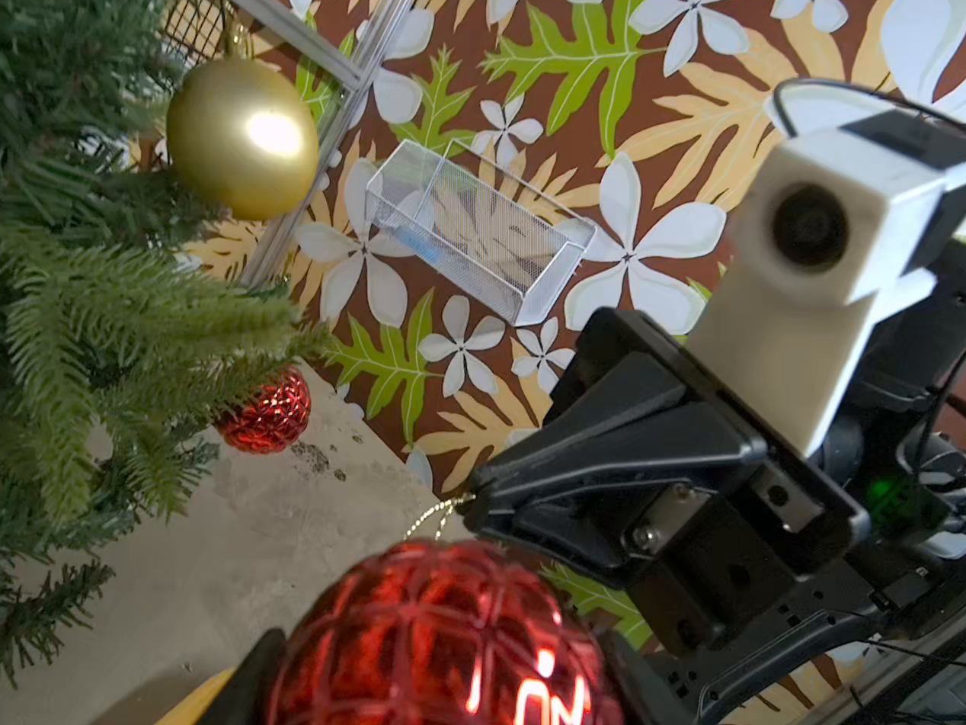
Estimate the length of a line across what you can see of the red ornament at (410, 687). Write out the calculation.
Physical span ≈ 4.9 cm
Edge pixels: (266, 687), (616, 687)
Apparent span = 616 - 266 = 350 px
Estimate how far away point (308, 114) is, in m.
0.207
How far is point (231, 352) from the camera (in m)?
0.142
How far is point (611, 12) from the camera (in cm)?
67.0
